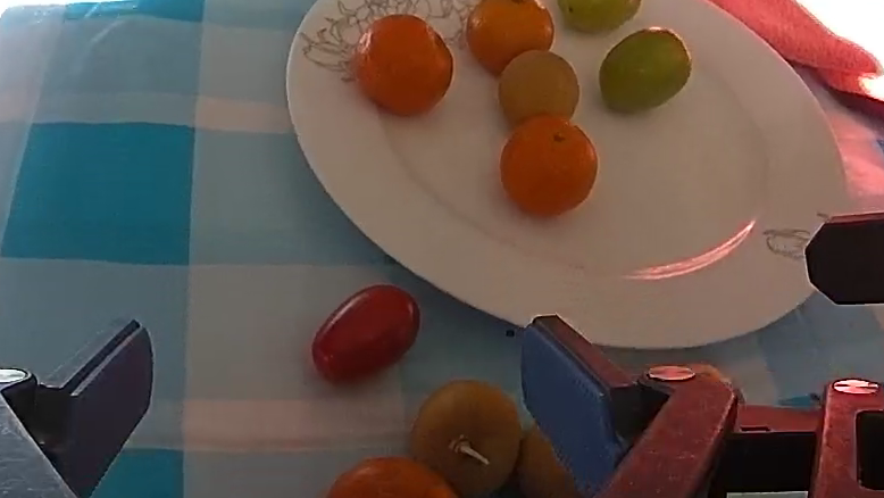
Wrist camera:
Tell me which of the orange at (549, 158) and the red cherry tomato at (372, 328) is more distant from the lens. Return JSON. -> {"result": "orange"}
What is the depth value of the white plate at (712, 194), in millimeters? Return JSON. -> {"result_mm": 269}
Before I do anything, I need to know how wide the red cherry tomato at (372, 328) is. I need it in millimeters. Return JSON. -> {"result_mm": 20}
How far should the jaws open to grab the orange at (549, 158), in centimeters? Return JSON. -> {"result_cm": 3.0}
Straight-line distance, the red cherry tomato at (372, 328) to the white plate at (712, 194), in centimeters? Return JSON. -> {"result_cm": 13.5}
